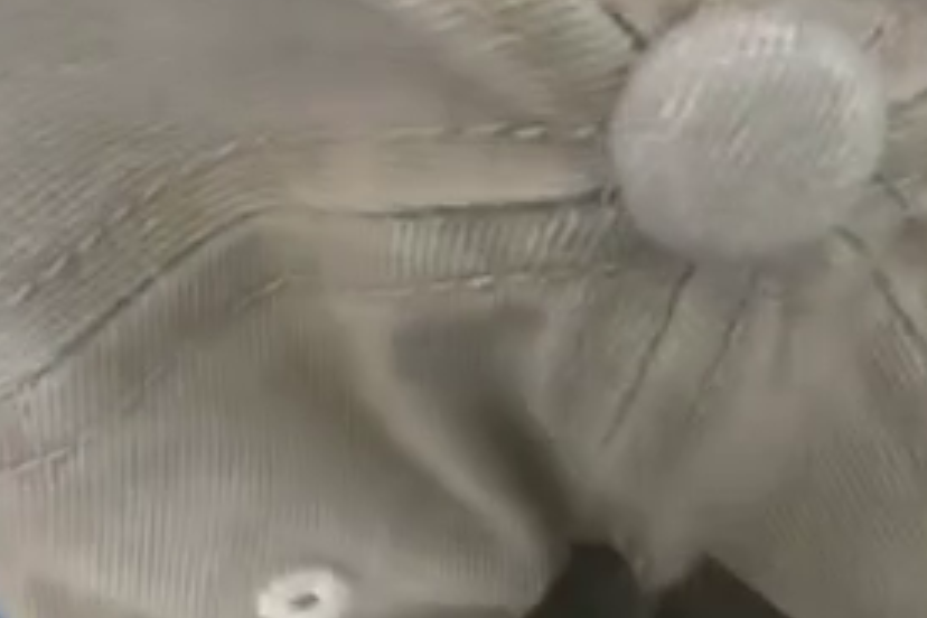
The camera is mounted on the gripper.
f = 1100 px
In the image, which direction should the tan hat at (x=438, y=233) be nudged to increase its distance from the top button at (x=743, y=136), right or left?
Left.
To bring the tan hat toward the top button at (x=743, y=136), should the gripper drag it rightward in the image?
Yes.
